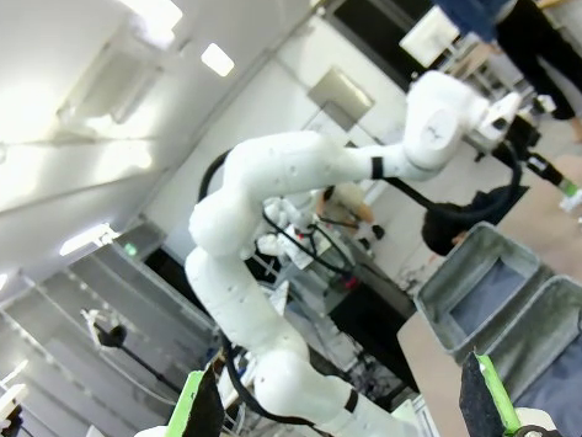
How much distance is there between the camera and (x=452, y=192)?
155.97 inches

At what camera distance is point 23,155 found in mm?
2476

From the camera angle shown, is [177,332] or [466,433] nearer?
[466,433]

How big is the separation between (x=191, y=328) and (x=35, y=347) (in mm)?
1979

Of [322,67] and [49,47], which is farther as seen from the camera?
[322,67]

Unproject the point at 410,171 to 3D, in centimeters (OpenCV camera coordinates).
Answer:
(21.6, -8.7, 80.2)

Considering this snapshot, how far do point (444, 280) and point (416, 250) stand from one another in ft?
9.375

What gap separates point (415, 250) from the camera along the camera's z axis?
3718 mm

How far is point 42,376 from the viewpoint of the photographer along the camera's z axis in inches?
115.71

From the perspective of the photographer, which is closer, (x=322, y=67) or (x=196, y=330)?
(x=196, y=330)

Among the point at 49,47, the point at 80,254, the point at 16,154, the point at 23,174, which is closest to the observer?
the point at 49,47

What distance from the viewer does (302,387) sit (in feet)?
2.706

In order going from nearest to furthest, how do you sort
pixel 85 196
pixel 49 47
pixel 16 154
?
pixel 49 47 < pixel 16 154 < pixel 85 196

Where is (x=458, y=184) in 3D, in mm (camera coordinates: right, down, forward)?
(1529, -334, 3947)

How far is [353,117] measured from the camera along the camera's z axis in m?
5.730

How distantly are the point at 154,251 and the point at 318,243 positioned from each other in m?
3.725

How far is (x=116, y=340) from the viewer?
2343mm

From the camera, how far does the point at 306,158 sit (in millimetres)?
759

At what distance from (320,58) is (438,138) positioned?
206.94 inches

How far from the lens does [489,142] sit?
0.726 meters

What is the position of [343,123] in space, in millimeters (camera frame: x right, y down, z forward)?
(675, -1234, 5747)

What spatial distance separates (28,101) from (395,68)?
441.1 centimetres

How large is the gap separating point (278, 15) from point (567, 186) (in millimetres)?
4814
